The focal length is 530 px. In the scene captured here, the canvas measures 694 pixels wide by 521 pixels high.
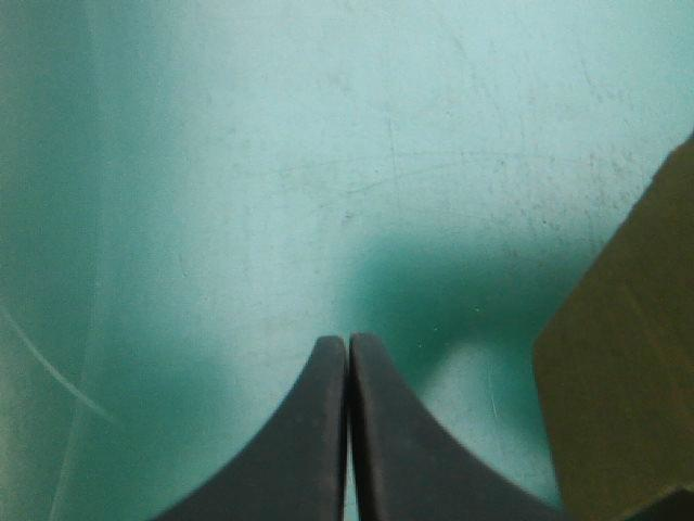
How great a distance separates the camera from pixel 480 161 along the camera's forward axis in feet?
1.111

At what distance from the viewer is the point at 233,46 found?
0.303 meters

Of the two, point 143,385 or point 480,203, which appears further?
point 480,203

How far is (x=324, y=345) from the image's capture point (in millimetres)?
109

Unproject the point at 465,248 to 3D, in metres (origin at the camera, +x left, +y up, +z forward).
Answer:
(-0.074, -0.009, 0.321)

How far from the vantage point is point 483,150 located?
13.43 inches

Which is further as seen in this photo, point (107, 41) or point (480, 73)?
point (480, 73)

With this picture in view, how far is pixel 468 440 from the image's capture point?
11.63 inches

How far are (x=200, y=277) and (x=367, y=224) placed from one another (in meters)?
0.096

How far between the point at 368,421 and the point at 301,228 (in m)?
0.213

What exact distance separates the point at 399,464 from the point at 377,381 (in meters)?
0.024

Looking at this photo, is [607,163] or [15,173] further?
[607,163]

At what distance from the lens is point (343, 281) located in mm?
293

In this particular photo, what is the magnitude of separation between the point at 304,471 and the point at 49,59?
0.273 m

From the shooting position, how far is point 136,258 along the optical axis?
0.861 ft

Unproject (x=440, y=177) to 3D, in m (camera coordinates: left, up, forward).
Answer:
(-0.060, 0.034, 0.327)

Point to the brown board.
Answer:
(629, 370)

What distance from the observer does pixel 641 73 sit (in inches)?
15.75
